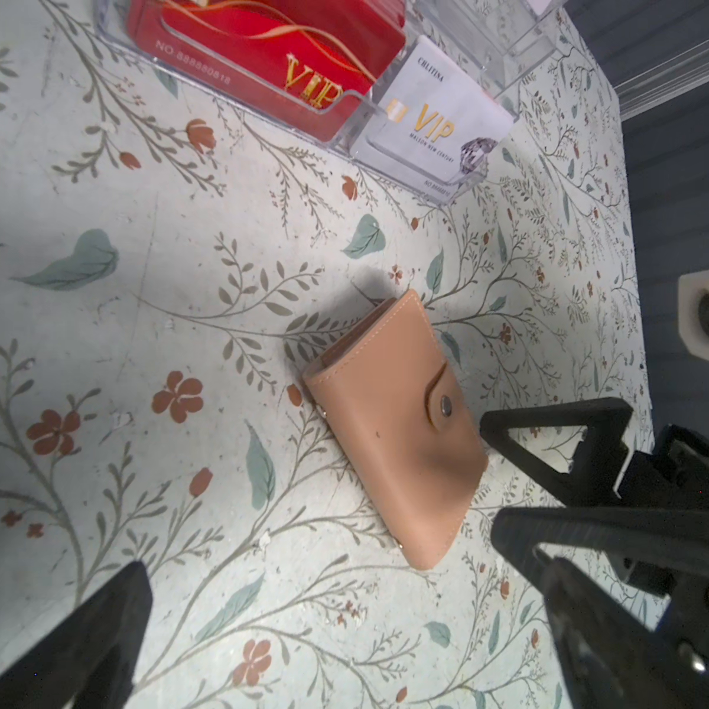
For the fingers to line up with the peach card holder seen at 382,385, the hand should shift 1.8 cm to the right.
